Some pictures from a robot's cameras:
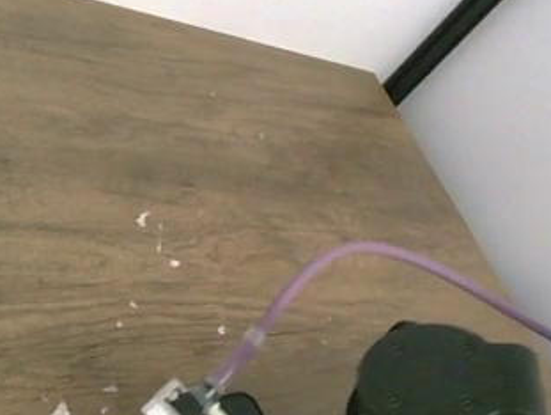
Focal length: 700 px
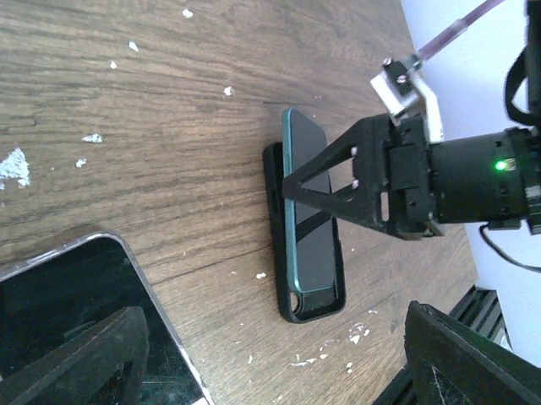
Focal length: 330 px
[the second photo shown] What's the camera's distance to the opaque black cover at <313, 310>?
Approximately 0.284m
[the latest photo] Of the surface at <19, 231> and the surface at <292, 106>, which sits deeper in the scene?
The surface at <292, 106>
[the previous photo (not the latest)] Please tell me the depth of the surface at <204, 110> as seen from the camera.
Approximately 0.721m
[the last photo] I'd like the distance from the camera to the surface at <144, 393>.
Approximately 0.174m
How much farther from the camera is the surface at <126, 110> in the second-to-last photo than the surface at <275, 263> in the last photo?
0.379m
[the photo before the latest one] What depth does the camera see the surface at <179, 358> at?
Approximately 0.497m
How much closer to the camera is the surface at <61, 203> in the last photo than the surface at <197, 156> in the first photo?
0.489m
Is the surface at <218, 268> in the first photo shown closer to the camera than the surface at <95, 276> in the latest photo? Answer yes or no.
No
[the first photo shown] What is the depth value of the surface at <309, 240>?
Approximately 0.686m
